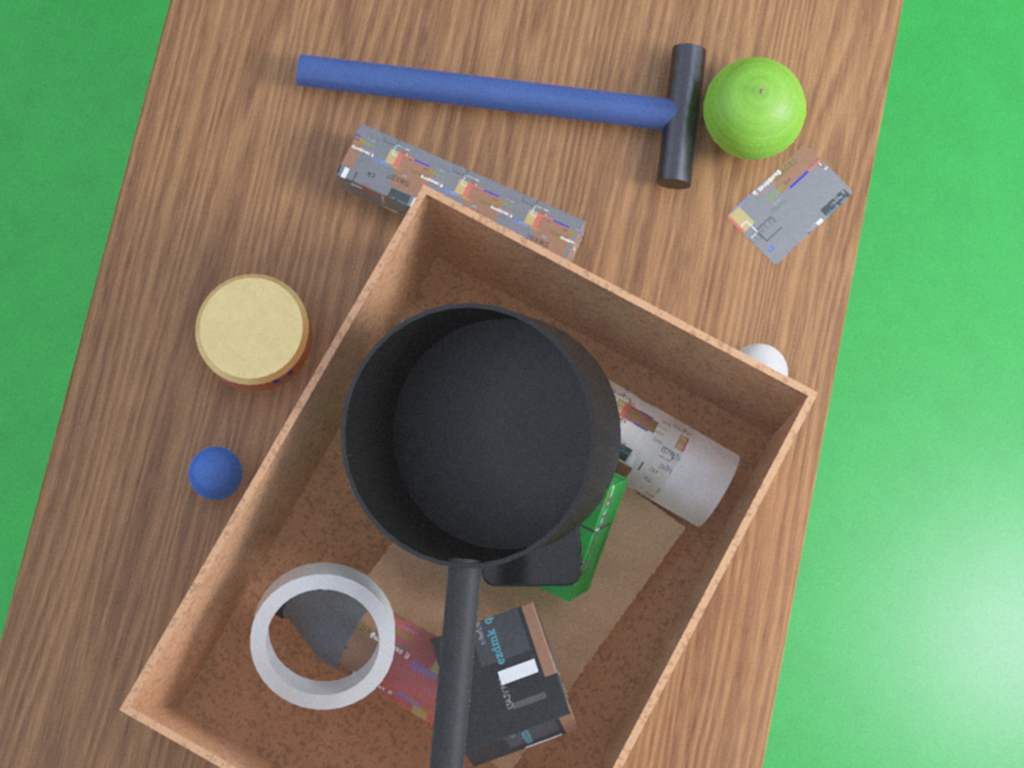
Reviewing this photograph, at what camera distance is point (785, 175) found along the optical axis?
137.9 cm

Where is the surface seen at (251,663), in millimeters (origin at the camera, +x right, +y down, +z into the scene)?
(-192, 206, 1308)

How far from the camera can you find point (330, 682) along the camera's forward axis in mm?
1219

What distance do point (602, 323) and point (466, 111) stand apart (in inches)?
8.80

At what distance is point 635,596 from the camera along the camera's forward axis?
128.6cm

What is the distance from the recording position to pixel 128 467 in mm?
1339

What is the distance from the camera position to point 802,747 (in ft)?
7.053

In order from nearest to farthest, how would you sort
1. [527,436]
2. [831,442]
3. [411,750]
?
[527,436] → [411,750] → [831,442]

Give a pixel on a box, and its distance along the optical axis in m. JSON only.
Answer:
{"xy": [409, 167], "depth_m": 1.343}

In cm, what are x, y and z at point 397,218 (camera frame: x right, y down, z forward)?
(-8.9, -12.8, 137.5)

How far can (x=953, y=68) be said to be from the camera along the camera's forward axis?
7.582 ft

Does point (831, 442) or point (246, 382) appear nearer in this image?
point (246, 382)

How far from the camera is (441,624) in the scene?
128.3cm

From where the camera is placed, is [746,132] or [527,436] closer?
[527,436]

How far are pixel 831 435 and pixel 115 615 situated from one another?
1145mm

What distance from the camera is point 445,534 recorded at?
4.010 ft

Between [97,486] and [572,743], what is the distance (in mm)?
404

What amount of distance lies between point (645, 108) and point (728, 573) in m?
0.361
